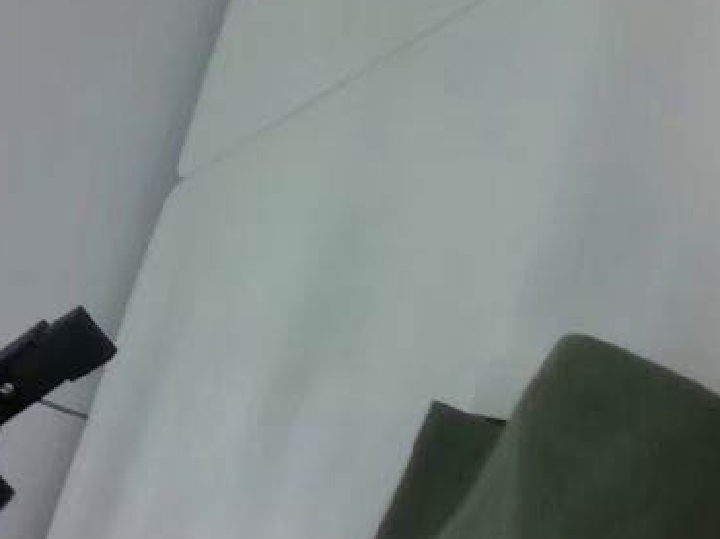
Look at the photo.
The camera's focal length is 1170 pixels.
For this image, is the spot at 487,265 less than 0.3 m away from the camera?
Nope
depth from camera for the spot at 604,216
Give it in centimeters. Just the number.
44.4
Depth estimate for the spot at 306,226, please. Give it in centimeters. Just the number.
67.4
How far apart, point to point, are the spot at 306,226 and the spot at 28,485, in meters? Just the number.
0.374
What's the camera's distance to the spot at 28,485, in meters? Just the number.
0.902
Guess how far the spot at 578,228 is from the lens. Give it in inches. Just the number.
17.9
